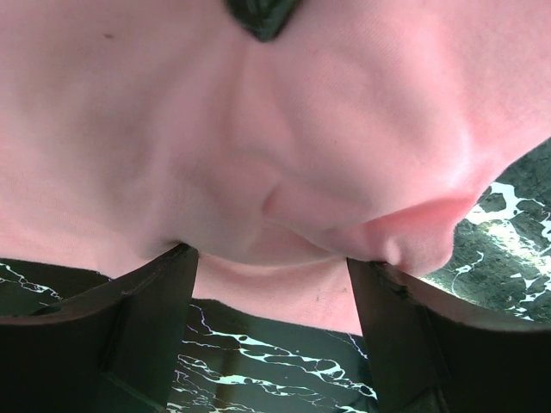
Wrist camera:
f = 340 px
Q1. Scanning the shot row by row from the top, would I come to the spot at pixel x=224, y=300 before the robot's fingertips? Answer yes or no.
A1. no

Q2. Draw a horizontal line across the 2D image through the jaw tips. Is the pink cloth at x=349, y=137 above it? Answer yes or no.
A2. yes

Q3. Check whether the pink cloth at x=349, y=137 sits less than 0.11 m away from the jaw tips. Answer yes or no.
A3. yes

